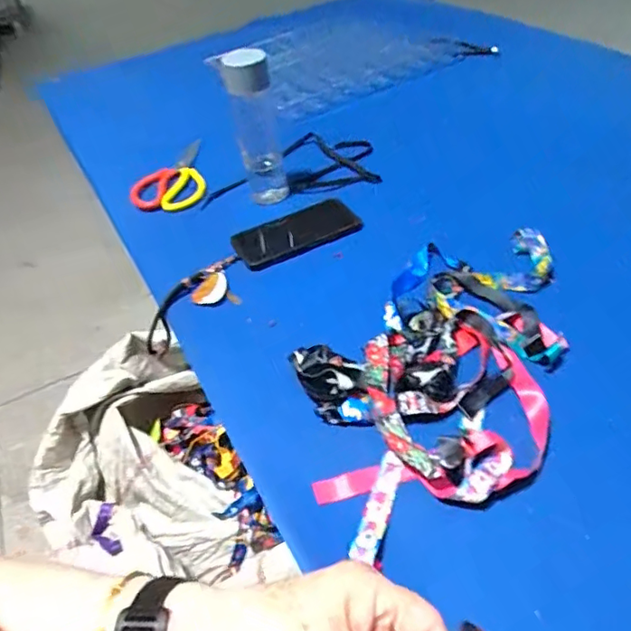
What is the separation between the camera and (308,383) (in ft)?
1.710

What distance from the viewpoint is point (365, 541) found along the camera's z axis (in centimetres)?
40.6

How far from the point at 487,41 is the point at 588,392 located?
735 mm

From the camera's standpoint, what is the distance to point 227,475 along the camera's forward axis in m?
0.919

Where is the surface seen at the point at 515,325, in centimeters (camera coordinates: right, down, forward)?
(21.0, 1.1, 55.5)

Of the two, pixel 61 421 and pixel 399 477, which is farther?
pixel 61 421

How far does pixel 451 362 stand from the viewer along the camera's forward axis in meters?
0.536

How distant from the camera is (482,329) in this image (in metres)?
0.542

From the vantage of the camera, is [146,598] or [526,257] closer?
[146,598]

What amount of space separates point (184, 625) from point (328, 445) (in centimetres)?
50.0

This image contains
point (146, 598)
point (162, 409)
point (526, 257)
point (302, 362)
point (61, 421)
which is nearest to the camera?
point (146, 598)

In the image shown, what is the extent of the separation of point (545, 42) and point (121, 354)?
40.61 inches

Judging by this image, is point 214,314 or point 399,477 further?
point 214,314

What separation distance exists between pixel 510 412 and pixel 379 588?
9.68 inches

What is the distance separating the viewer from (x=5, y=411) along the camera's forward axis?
4.987ft

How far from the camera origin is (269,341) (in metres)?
0.703

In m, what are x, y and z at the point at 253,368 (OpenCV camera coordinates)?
(-0.084, 0.072, 0.721)

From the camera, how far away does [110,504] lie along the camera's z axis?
0.933 meters

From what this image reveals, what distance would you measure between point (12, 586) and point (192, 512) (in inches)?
24.07

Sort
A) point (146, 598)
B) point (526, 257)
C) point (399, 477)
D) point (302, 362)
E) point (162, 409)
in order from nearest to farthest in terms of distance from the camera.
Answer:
point (146, 598)
point (399, 477)
point (302, 362)
point (526, 257)
point (162, 409)

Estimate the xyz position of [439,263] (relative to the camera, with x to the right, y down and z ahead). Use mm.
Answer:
(152, -63, 647)

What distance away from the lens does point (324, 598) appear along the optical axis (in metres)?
0.292

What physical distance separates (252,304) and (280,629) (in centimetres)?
42.8
